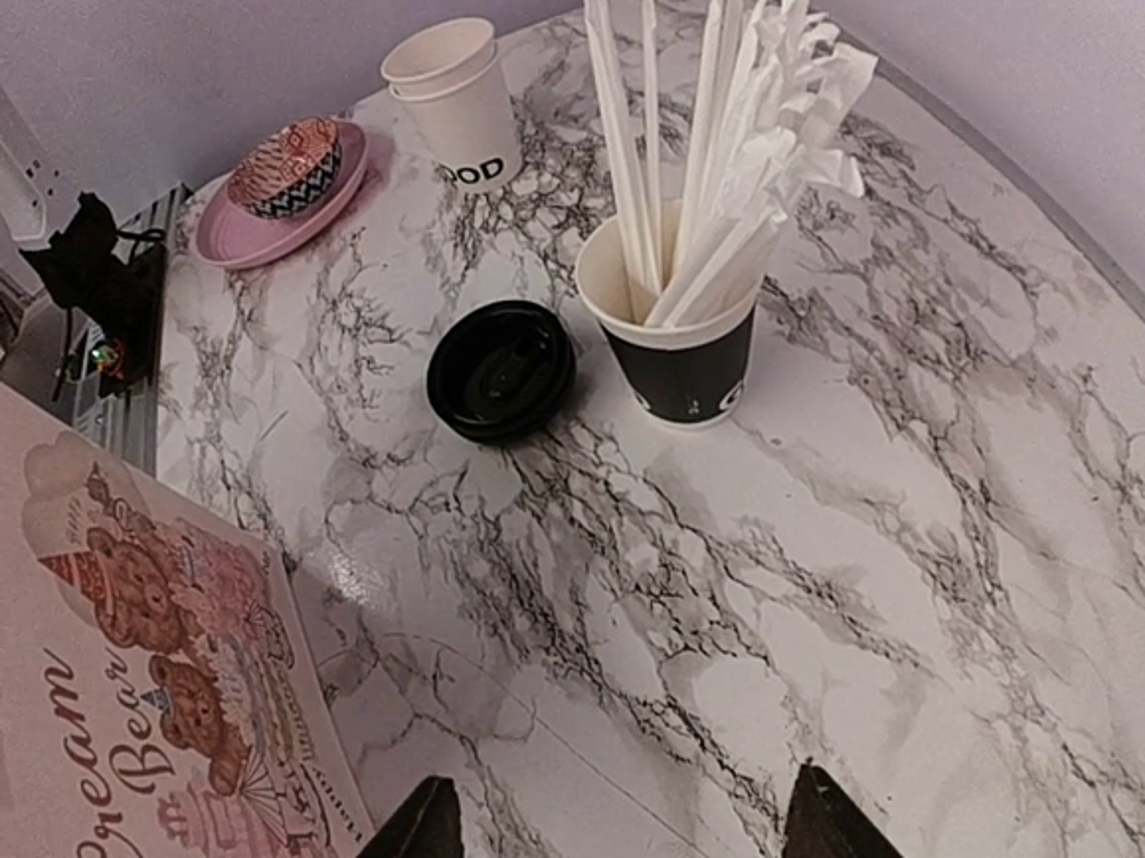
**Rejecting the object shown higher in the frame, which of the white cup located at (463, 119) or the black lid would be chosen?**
the black lid

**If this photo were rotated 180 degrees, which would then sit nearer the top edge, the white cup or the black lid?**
the black lid

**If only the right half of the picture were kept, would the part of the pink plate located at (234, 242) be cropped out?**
yes

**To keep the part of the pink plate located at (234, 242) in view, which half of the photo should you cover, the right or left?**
right

